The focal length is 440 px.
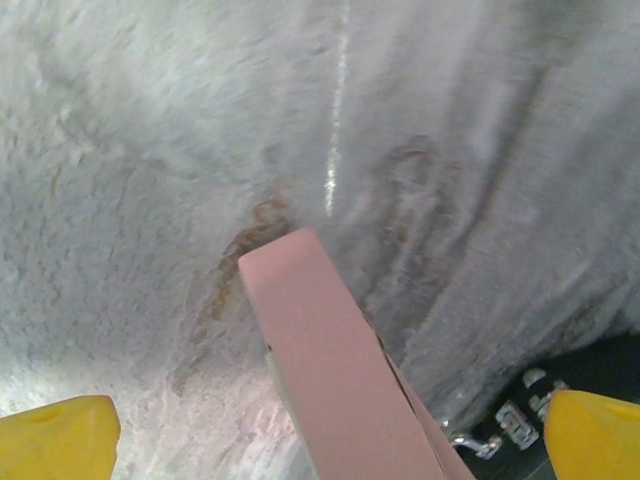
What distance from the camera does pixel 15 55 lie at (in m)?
0.103

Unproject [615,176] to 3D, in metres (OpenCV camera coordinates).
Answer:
(0.173, -0.037, 0.256)

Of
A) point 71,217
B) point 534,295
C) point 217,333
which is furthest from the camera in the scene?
point 534,295

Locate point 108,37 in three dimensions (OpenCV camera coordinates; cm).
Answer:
(-5.2, -4.9, 10.9)

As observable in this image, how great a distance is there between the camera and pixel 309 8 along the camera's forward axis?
125 millimetres

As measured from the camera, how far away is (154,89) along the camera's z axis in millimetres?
121

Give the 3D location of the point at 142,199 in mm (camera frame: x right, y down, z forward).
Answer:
(-56, -13, 140)

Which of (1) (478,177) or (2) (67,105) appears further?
(1) (478,177)

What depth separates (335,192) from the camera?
0.565 ft

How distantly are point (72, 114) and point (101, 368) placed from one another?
11.0cm

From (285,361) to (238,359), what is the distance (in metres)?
0.084

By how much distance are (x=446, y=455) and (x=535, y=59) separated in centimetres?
14.8

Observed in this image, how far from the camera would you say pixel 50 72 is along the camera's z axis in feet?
0.355

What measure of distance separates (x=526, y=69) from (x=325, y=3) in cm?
9.2

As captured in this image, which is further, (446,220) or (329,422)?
(446,220)

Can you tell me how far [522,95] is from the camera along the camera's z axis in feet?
0.595

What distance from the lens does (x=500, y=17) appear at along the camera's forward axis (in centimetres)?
15.3

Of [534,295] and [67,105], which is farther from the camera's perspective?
[534,295]

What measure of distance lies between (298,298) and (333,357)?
0.080ft

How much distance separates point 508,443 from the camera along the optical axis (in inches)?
16.70

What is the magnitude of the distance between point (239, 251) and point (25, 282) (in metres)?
0.071

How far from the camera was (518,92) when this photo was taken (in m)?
0.179

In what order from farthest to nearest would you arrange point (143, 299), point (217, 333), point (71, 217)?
point (217, 333), point (143, 299), point (71, 217)
